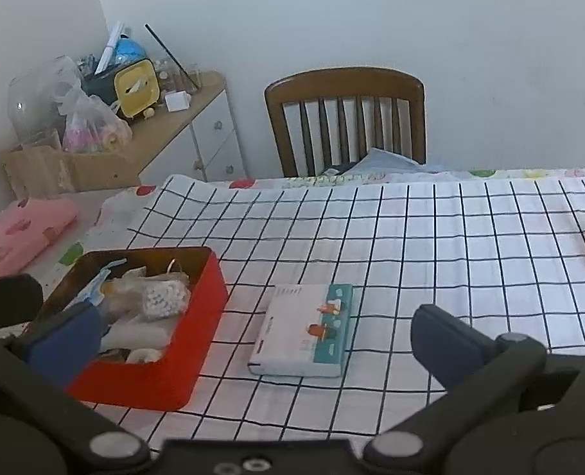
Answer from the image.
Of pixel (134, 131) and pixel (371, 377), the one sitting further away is pixel (134, 131).
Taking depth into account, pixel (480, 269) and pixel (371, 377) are 191 millimetres apart.
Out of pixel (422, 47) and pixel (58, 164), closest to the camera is pixel (58, 164).
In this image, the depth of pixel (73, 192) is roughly 891 millimetres.
